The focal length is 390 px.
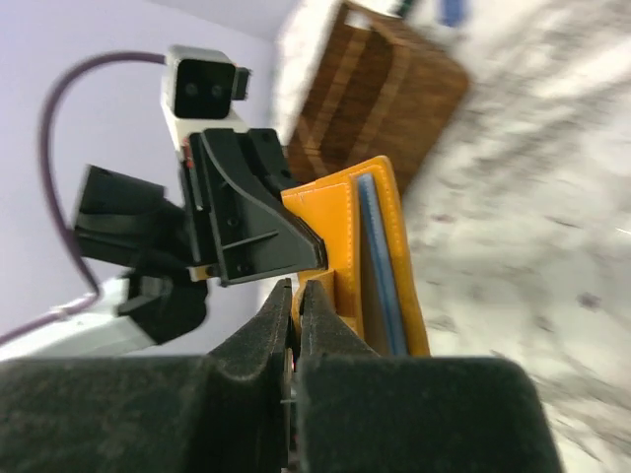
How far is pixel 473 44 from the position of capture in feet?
1.131

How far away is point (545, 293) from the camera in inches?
10.40

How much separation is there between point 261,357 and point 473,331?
279mm

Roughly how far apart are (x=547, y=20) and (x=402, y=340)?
0.271 meters

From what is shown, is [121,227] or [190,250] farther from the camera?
[190,250]

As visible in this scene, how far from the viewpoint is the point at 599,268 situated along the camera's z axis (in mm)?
234

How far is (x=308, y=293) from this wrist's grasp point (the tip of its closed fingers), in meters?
0.020

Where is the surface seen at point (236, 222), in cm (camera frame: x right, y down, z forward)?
(-5.2, -1.1, 24.6)

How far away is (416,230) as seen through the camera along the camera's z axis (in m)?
0.393

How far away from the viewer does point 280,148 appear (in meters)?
0.267

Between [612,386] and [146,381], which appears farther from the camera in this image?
[612,386]

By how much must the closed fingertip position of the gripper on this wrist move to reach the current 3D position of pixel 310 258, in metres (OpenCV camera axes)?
(0.002, -0.010, 0.045)

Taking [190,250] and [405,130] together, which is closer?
[190,250]

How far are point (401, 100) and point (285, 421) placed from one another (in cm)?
31.4

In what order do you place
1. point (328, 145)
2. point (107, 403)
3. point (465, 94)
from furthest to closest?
point (328, 145) > point (465, 94) > point (107, 403)

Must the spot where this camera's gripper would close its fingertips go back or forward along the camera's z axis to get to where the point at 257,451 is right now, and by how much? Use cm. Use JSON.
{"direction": "back", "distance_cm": 9.0}

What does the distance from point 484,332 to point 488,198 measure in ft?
0.355

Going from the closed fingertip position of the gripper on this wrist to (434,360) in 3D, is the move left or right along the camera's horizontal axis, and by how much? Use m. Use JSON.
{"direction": "right", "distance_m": 0.016}

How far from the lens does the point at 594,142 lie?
0.802 feet

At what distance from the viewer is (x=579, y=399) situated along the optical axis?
0.238 metres

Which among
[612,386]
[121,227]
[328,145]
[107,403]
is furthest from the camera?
[328,145]

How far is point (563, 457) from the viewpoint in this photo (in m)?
0.243

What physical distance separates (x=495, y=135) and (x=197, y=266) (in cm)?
25.4

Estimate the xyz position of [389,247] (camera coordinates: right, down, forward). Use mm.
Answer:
(30, 4, 163)

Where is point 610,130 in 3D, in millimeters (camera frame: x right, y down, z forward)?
(181, -67, 237)

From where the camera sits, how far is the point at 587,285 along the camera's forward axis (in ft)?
0.788

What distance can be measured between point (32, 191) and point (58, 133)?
12.3 centimetres
